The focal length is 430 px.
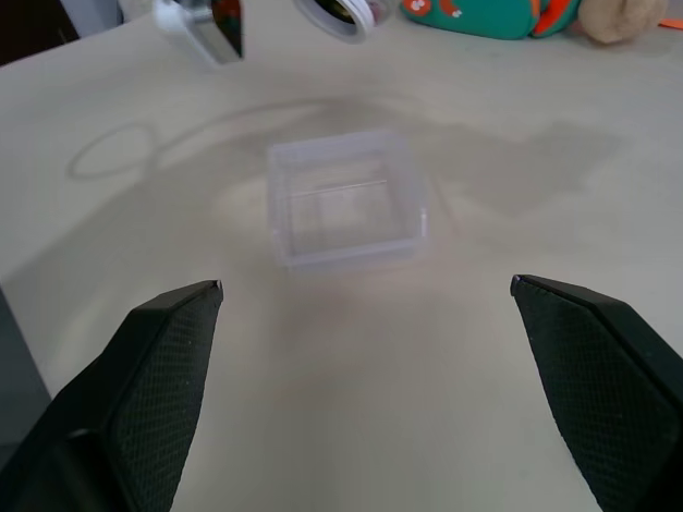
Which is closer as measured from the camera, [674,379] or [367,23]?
[674,379]

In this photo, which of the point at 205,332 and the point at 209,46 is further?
the point at 209,46

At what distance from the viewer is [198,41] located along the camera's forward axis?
214mm

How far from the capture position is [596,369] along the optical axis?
0.07 metres

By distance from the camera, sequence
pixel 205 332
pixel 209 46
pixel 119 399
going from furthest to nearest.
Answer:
pixel 209 46, pixel 205 332, pixel 119 399

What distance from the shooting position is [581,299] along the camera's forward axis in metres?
0.08

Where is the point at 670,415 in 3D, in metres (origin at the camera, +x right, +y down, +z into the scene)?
(0.044, 0.021, 0.058)

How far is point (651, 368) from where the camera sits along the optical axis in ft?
0.20

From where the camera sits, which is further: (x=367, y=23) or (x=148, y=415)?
(x=367, y=23)

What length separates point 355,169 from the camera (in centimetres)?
37.5

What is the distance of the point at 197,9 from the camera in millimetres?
203

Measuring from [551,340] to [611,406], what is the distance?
0.02 m

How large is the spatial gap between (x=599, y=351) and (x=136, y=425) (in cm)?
7.2

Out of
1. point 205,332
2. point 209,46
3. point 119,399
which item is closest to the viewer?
point 119,399

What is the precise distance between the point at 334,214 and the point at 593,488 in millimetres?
280

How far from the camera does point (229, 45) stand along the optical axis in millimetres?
224

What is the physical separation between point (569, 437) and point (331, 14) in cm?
22.5

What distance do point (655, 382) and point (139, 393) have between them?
0.07m

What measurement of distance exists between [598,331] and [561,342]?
0.039 feet

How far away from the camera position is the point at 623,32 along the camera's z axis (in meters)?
0.47

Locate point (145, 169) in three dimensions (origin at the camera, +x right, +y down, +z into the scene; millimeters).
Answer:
(-186, -82, 404)

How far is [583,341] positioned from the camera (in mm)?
75

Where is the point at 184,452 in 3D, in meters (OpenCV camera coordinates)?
(-0.028, 0.035, 0.077)
